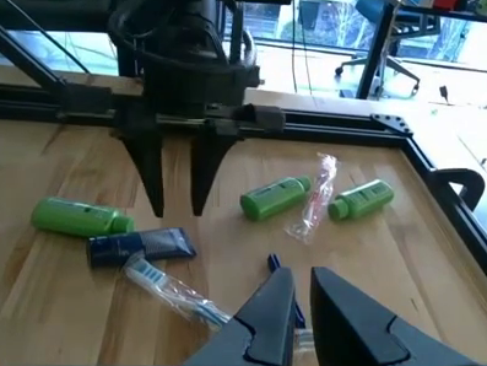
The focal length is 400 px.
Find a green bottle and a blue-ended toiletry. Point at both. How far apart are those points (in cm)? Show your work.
Green bottle: pixel (270, 199), depth ≈ 47.5 cm
Blue-ended toiletry: pixel (164, 243), depth ≈ 40.7 cm
Offset in the image plane ≈ 11.8 cm
Depth offset = 47.5 − 40.7 = 6.8 cm
Total distance = √(offset in the image plane² + depth offset²) = √(11.8² + 6.8²) = 13.6 cm
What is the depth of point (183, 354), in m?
0.33
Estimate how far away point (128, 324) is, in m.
0.34
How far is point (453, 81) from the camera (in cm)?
352.0
